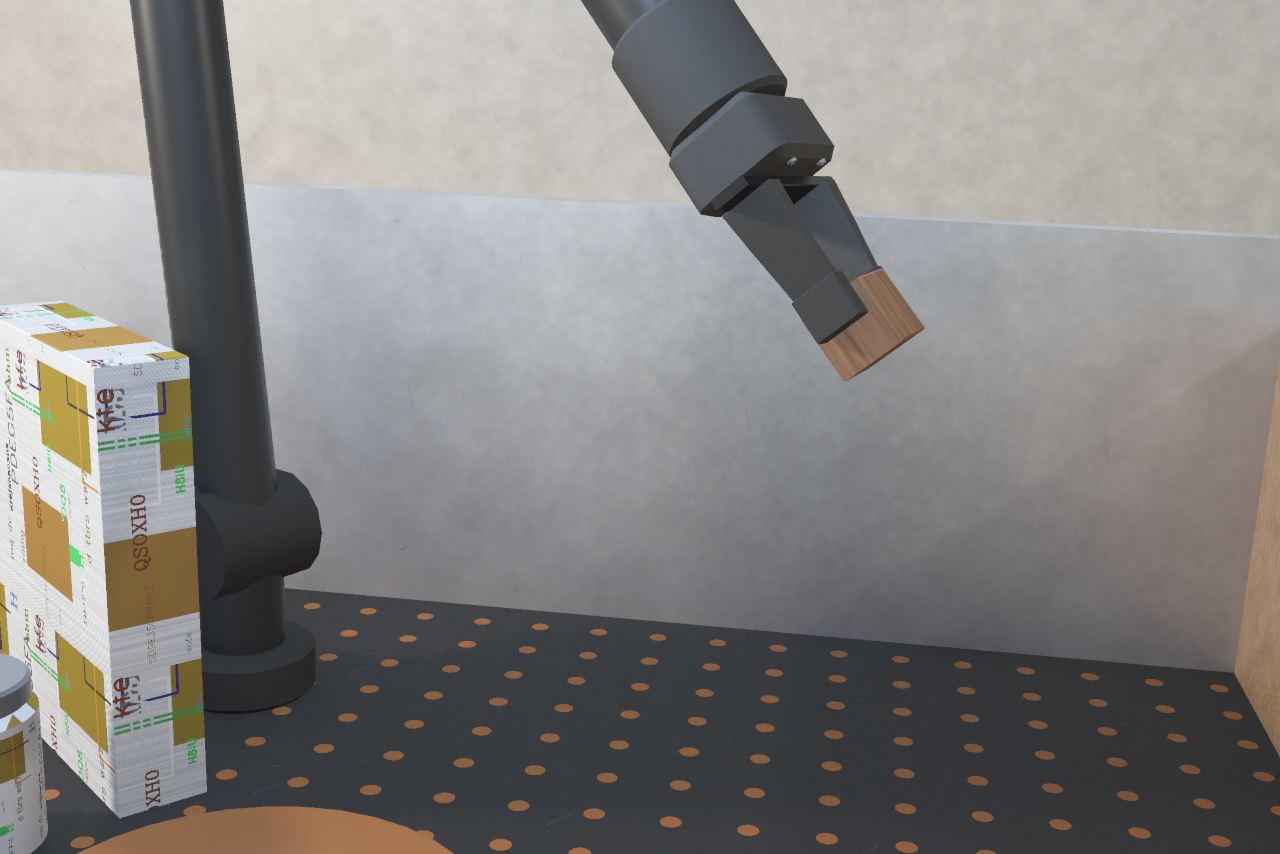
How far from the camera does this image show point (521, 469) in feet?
3.977

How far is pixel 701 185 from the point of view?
720 millimetres

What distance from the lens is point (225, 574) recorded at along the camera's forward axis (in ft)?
3.307

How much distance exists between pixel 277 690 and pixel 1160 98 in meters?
2.387

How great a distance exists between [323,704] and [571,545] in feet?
0.815

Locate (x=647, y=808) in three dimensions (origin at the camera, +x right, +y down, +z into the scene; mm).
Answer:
(5, 231, 938)

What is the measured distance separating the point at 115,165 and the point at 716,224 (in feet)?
6.971

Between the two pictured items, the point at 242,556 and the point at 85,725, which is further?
the point at 242,556

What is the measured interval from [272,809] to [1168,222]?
8.283 ft

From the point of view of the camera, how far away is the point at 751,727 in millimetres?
1050

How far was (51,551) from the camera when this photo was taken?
0.931m

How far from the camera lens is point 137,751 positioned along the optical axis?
901mm

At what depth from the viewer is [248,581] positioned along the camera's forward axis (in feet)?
3.386

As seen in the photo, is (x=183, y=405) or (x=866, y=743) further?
(x=866, y=743)

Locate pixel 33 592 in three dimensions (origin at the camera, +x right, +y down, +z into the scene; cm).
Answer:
(-37.9, 10.4, 96.9)

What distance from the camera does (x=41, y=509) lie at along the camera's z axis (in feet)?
3.065

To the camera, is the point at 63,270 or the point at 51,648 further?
the point at 63,270
